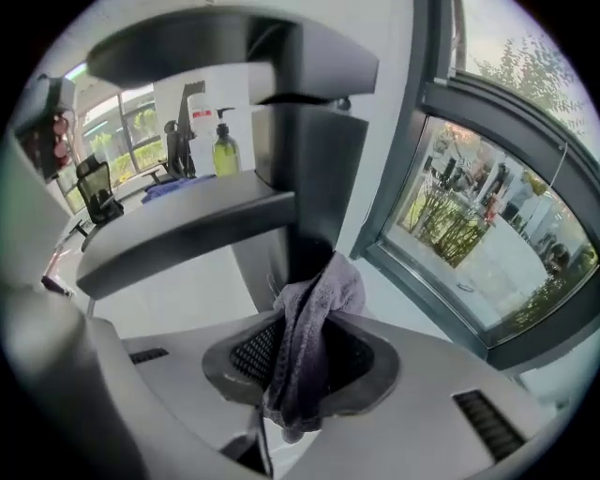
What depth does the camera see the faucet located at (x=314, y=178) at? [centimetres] approximately 5.2cm
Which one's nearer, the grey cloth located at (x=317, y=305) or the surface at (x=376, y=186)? the grey cloth located at (x=317, y=305)
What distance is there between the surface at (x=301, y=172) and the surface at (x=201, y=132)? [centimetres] approximately 187.3cm
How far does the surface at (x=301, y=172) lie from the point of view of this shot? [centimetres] approximately 4.8cm
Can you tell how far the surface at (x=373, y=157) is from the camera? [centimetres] approximately 29.1cm
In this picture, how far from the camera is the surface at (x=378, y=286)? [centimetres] approximately 51.6cm
